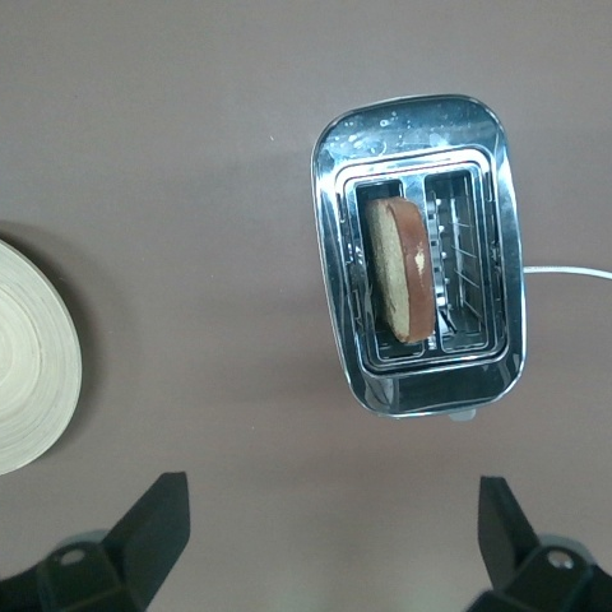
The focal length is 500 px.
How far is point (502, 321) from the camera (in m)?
0.397
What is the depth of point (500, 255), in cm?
38.2
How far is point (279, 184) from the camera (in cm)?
54.5
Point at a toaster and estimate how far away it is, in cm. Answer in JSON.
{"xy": [420, 140], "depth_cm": 36.0}
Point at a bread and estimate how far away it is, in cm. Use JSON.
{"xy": [400, 265], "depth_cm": 33.3}
